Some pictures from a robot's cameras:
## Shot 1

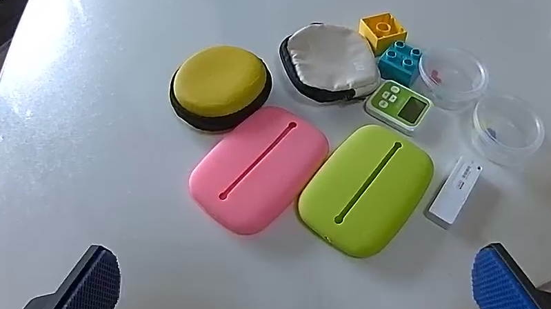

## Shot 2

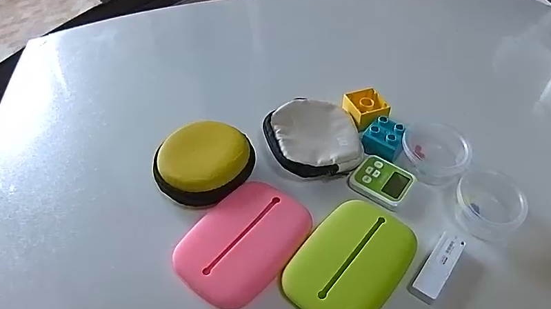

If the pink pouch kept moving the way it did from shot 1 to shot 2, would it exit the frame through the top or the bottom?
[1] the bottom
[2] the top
[1] the bottom
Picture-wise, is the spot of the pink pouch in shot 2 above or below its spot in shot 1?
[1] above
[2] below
[2] below
